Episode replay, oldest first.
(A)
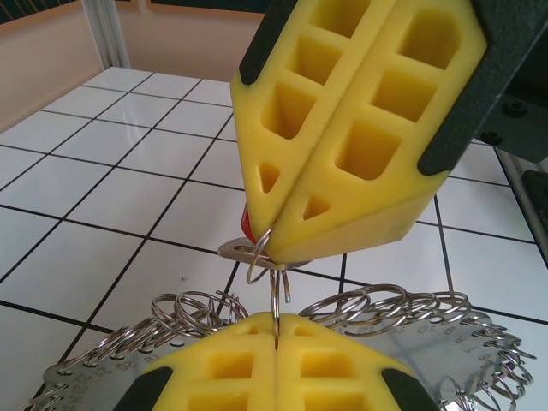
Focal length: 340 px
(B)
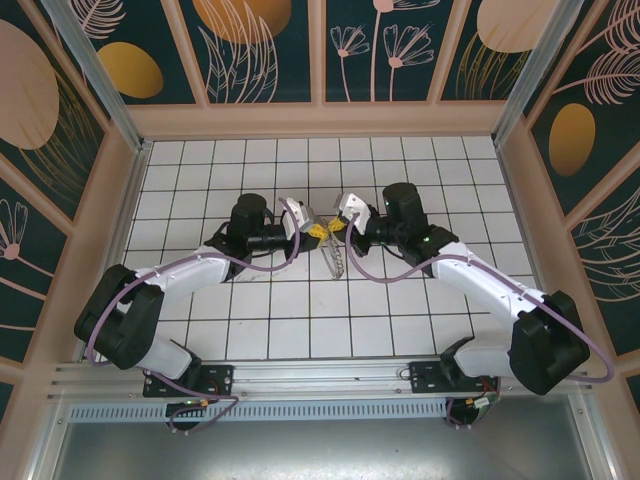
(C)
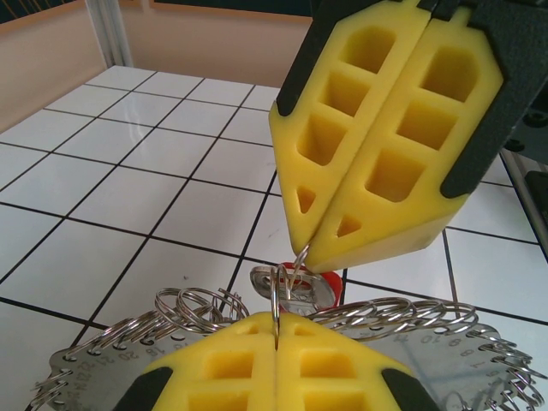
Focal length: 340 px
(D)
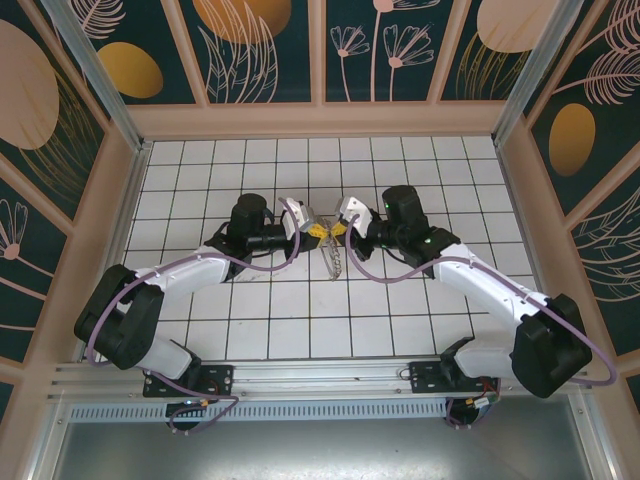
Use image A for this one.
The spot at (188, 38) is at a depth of six hundred sixty-two millimetres.
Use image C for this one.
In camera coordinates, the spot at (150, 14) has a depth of six hundred fifty-three millimetres.
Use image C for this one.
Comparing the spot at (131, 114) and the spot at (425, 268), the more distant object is the spot at (131, 114).
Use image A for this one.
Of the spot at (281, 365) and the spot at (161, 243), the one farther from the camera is the spot at (161, 243).
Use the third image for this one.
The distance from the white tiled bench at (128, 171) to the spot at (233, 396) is four hundred fifteen millimetres.
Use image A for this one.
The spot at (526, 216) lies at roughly three hundred ninety millimetres from the camera.
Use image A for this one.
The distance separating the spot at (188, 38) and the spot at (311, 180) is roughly six hundred ninety-eight millimetres.
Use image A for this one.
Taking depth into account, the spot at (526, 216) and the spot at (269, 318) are four hundred twenty-four millimetres apart.
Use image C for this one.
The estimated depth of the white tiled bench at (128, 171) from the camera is four hundred twenty-seven millimetres.
